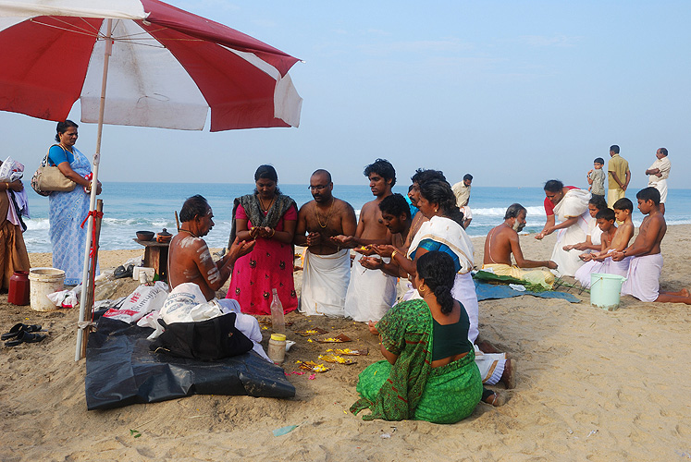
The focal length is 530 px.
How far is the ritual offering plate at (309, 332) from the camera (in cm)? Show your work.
Endpoints: (296, 334), (325, 330)
Physical size: about 32.3 cm
Size in the image = sqrt((325 - 296)^2 + (334 - 330)^2) = 29 px
Depth = focal length * physical size / size in the image = 530 * 32.3 / 29 = 590.3 cm
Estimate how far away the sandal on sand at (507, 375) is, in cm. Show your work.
Endpoints: (509, 358), (508, 389)
Physical size: about 25.4 cm
Size in the image = sqrt((509 - 508)^2 + (389 - 358)^2) = 31 px
Depth = focal length * physical size / size in the image = 530 * 25.4 / 31 = 434.3 cm
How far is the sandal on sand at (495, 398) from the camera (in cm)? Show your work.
Endpoints: (482, 394), (506, 402)
Physical size: about 19.2 cm
Size in the image = sqrt((506 - 482)^2 + (402 - 394)^2) = 25 px
Depth = focal length * physical size / size in the image = 530 * 19.2 / 25 = 407.0 cm
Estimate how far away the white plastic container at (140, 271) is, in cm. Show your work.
Endpoints: (132, 273), (154, 274)
Physical size: about 30.7 cm
Size in the image = sqrt((154 - 132)^2 + (274 - 273)^2) = 22 px
Depth = focal length * physical size / size in the image = 530 * 30.7 / 22 = 739.6 cm
